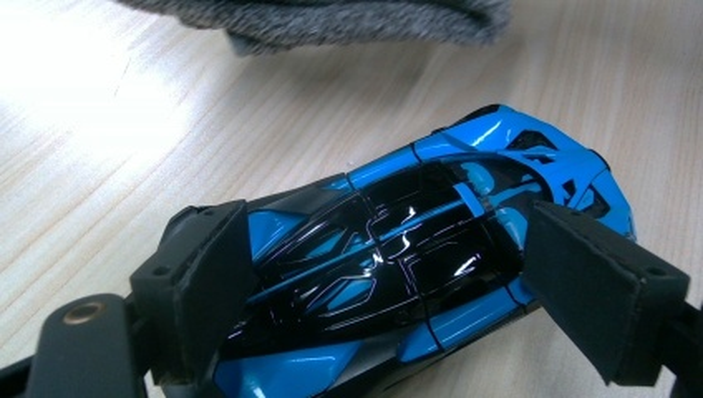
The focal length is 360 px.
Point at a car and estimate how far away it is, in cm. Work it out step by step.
Pixel: (387, 244)
Endpoints: (369, 164), (445, 353)
Size in pixels = sqrt((445 - 369)^2 + (353 - 164)^2) = 204 px
Real size: about 6.3 cm
Distance from the camera = focal length * real size / size in pixels = 360 * 6.3 / 204 = 11.1 cm
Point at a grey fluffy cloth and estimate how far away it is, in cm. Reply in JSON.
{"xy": [269, 27], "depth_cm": 13.3}
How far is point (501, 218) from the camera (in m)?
0.111
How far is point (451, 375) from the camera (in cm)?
11.4
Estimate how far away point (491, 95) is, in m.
0.172
